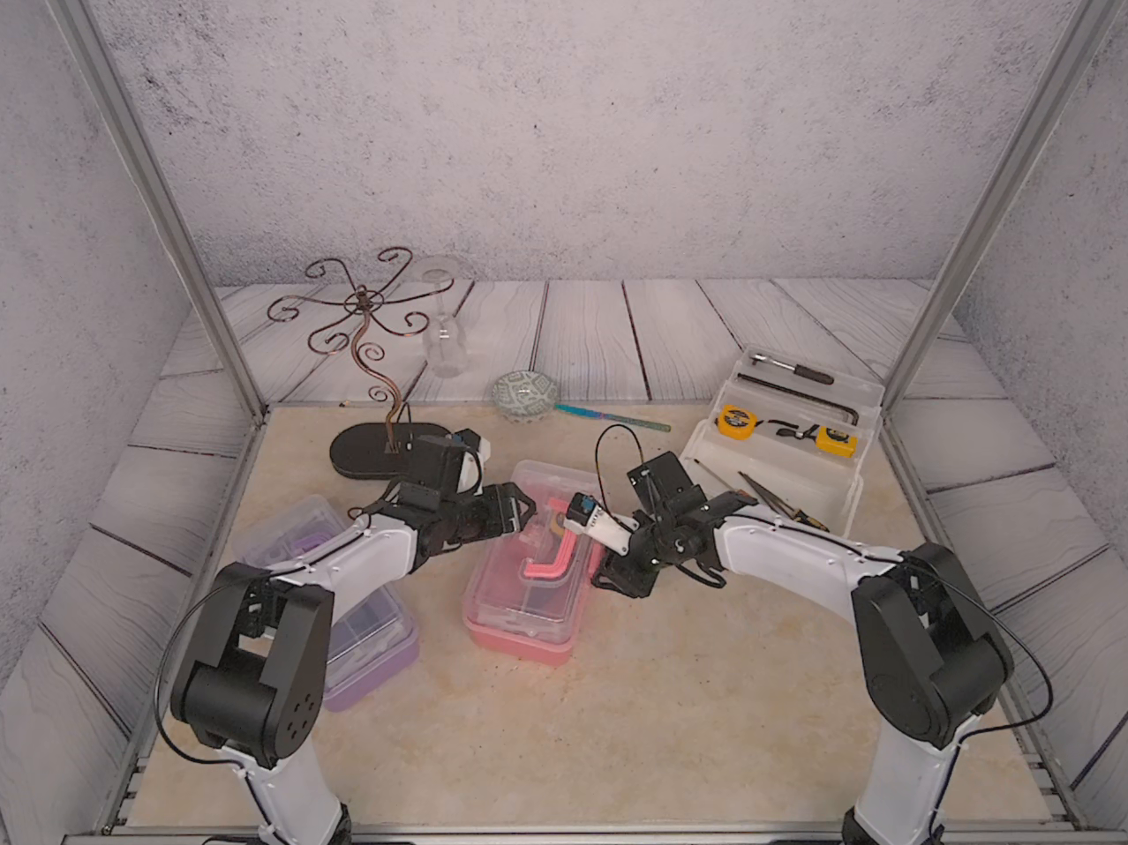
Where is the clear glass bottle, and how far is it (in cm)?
(446, 344), 106.4 cm
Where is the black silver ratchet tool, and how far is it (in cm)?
(755, 357), 114.0 cm
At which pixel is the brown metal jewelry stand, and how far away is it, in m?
(387, 447), 1.144 m
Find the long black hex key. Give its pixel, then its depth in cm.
(854, 414), 106.0 cm
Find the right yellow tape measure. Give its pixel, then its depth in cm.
(847, 448), 103.5 cm
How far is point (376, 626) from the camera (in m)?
0.817
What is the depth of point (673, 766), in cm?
83.0
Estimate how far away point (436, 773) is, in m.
0.830
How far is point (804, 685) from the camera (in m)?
0.896
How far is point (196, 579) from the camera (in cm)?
105.9
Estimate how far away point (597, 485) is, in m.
0.826
